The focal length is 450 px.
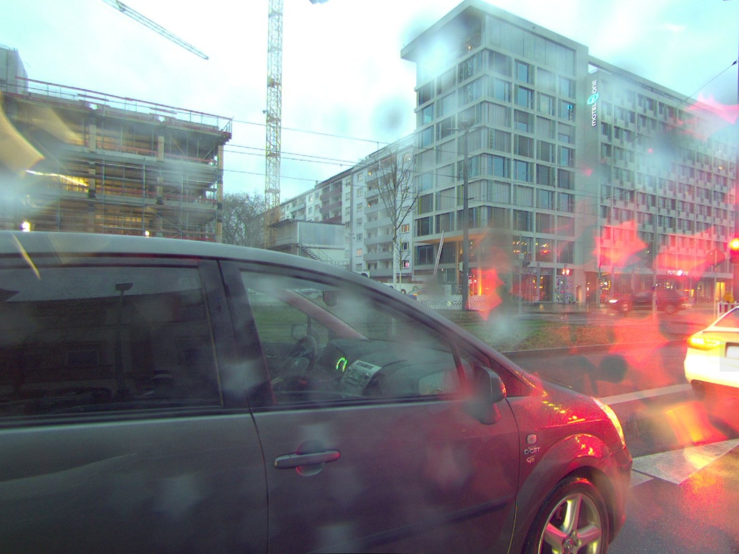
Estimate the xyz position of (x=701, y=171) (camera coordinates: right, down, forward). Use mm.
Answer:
(56866, -17468, 79361)

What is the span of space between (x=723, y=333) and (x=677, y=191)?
84656 millimetres

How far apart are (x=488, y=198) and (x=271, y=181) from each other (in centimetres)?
3059

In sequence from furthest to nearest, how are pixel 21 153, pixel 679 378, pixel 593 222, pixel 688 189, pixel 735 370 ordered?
1. pixel 688 189
2. pixel 593 222
3. pixel 21 153
4. pixel 679 378
5. pixel 735 370

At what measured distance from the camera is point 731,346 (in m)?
5.36

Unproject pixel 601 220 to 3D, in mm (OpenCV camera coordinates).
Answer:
(32213, -7488, 64145)

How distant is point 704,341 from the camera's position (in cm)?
565

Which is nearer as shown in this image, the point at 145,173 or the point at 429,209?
the point at 145,173

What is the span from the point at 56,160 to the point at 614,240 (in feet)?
222

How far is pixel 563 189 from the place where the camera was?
63.4 m

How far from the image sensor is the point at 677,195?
75067 millimetres

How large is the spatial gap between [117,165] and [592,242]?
58.9 meters

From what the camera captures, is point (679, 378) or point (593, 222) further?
point (593, 222)

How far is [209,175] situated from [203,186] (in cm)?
411

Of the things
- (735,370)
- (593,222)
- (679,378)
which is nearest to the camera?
(735,370)

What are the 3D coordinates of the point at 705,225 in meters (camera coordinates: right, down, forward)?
(58.17, -8.64, 80.01)

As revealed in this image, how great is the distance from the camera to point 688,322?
578 centimetres

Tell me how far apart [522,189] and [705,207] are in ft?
144

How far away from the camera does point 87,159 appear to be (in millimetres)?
40229

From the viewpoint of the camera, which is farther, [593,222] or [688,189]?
[688,189]

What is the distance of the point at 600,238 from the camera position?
211 feet

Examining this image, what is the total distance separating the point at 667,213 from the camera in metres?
74.2

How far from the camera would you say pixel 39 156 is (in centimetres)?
3838
